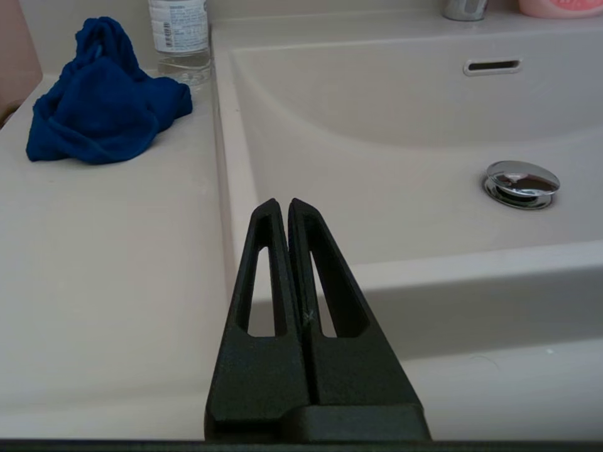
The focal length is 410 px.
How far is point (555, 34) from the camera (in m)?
0.44
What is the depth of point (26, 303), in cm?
23.7
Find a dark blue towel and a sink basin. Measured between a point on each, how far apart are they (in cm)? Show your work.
Dark blue towel: pixel (106, 108), depth: about 35.1 cm
Sink basin: pixel (369, 130), depth: about 46.8 cm
Gap across the image: about 25.9 cm
Depth gap = 46.8 - 35.1 = 11.7 cm
Distance = sqrt(gap across the image^2 + depth gap^2) = sqrt(25.9^2 + 11.7^2) = 28.4 cm
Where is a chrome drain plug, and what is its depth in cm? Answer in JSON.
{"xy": [522, 184], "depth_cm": 41.3}
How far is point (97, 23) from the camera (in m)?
0.36
